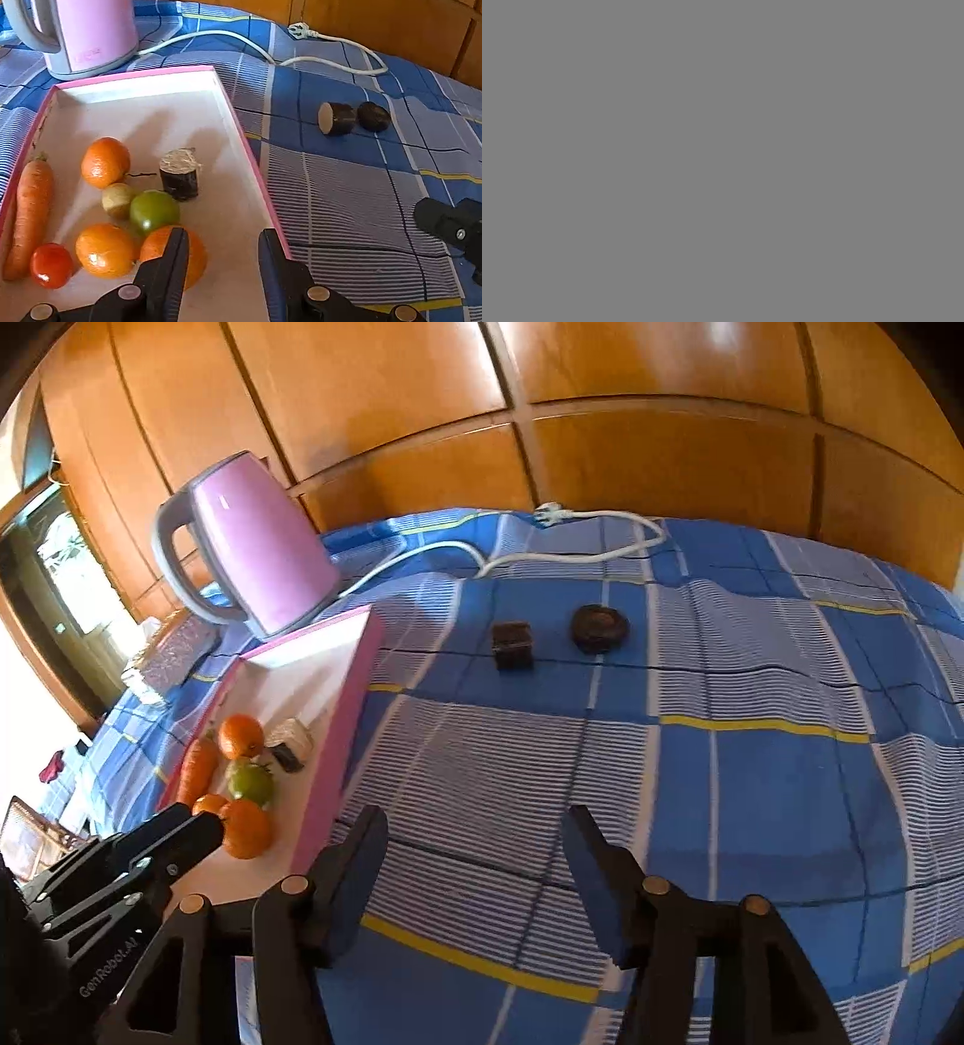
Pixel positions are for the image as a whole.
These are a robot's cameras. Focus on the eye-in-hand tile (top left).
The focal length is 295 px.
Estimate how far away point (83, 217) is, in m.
0.198
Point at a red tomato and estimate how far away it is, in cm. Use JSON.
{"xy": [50, 265], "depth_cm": 14.8}
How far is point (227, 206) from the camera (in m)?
0.213
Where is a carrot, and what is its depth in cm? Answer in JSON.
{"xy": [30, 213], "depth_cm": 17.2}
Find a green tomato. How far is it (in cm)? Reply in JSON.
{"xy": [154, 212], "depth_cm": 17.5}
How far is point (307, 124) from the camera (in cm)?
30.3
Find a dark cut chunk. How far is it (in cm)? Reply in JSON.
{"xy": [180, 175], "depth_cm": 20.0}
